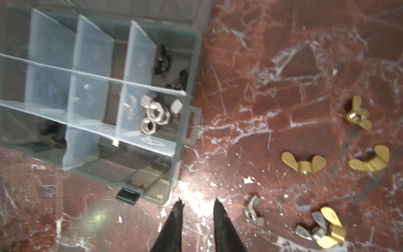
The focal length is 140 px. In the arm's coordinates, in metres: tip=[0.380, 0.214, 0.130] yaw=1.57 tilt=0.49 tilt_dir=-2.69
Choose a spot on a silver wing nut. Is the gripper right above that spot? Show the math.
Silver wing nut: at (252, 212)
Spot straight below the gripper: (212, 161)
Error right in the image ≈ 0.054 m
Error up in the image ≈ -0.058 m
Image right, in the arm's axes = (cos(yaw), sin(yaw)) = (cos(1.57), sin(1.57)) = (0.001, 1.000)
Image up, in the arm's axes = (-sin(yaw), cos(yaw)) = (-1.000, 0.001)
Move = error right × image right + error up × image up = 0.054 × (0.001, 1.000) + (-0.058) × (-1.000, 0.001) = (0.058, 0.054) m
New position = tip + move = (0.380, 0.214) + (0.058, 0.054) = (0.438, 0.268) m
Distance to move = √(0.058² + 0.054²) = 0.079 m
Lined up (within 0.02 m)? 0.079 ≥ 0.02, so no
